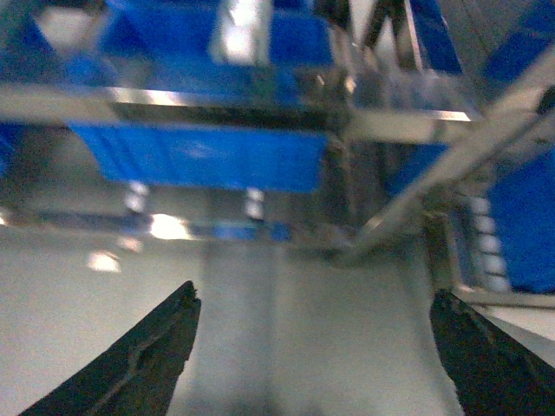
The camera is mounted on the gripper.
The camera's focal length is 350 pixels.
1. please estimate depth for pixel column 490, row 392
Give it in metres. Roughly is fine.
About 0.08 m
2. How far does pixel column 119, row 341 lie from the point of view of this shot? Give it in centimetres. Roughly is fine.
About 7 cm
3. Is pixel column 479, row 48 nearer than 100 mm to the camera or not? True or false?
False
